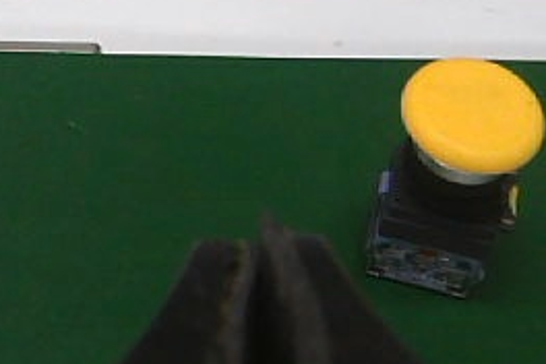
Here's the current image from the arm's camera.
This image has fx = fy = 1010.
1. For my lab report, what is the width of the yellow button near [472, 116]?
37 millimeters
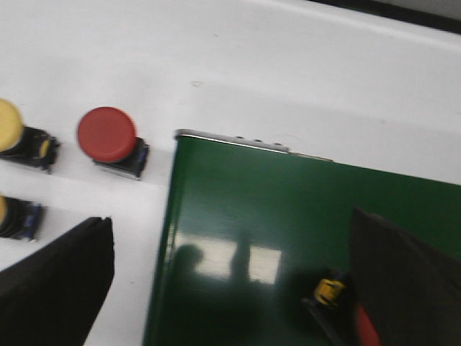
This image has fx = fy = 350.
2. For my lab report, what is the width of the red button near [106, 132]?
37 millimeters
